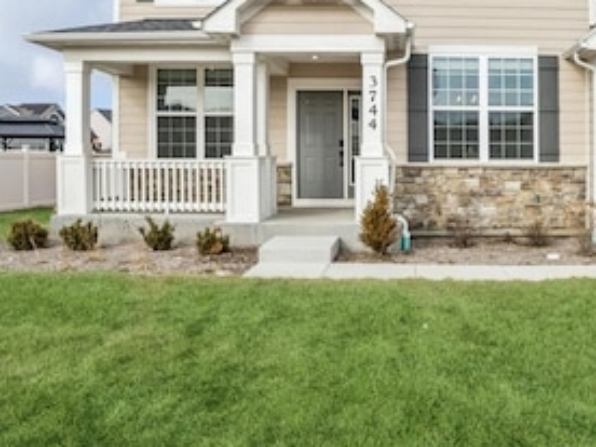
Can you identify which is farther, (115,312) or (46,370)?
(115,312)

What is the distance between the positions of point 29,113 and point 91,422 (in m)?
55.8

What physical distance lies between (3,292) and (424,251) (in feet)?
18.1

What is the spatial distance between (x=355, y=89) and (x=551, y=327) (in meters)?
7.93

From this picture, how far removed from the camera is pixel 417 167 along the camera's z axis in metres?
11.3

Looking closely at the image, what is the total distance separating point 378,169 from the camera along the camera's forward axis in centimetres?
1023

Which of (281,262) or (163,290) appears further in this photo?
(281,262)

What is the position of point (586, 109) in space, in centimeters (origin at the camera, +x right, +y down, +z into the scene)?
(543, -214, 1091)

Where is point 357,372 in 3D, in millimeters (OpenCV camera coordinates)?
(525, 1197, 5312)

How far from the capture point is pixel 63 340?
6.49m

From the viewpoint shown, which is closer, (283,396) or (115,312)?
(283,396)

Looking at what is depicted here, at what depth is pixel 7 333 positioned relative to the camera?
22.0 ft

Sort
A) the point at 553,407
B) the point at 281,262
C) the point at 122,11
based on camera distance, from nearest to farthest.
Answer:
1. the point at 553,407
2. the point at 281,262
3. the point at 122,11

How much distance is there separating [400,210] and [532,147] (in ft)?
8.99

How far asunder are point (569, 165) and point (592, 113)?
3.49 ft

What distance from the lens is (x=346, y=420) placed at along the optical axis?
474 cm

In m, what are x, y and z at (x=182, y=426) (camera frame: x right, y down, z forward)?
(-0.75, 1.41, 4.96)

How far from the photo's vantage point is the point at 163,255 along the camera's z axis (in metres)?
9.97

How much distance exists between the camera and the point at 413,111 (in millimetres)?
11260

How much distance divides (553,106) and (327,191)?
192 inches

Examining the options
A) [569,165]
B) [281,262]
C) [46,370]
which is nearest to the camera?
[46,370]

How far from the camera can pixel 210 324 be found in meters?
6.52

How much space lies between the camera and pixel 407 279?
7.60 meters
